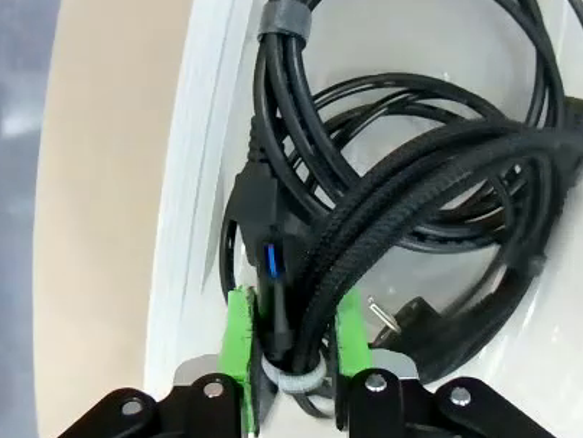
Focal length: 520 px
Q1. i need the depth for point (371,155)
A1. It's about 25.1 cm away.

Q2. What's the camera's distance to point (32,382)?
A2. The depth is 134.6 cm.

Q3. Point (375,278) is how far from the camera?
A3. Roughly 27.2 cm from the viewpoint.

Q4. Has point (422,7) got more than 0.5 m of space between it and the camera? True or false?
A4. False

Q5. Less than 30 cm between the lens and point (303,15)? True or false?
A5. True

